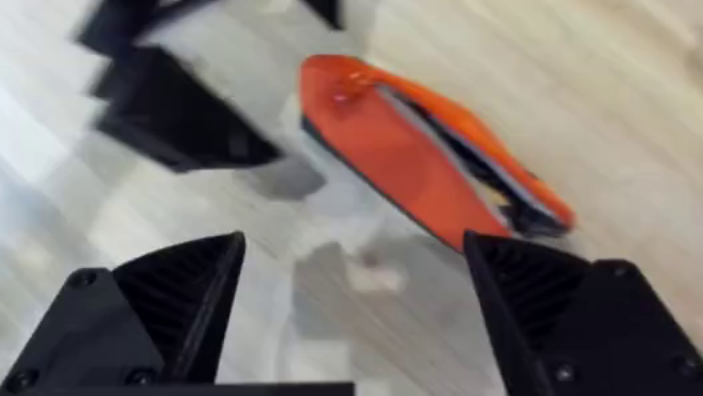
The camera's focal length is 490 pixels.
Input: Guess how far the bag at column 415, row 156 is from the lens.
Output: 33cm
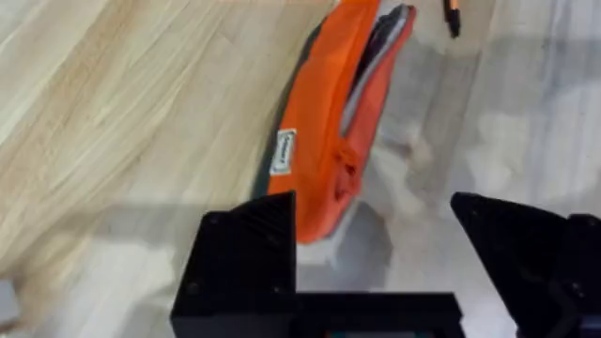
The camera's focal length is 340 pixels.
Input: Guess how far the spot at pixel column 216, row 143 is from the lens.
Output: 30cm
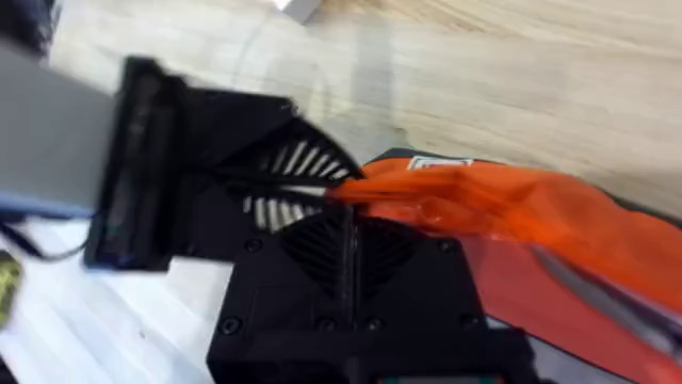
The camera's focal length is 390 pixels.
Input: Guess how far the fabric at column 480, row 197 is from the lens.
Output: 19cm
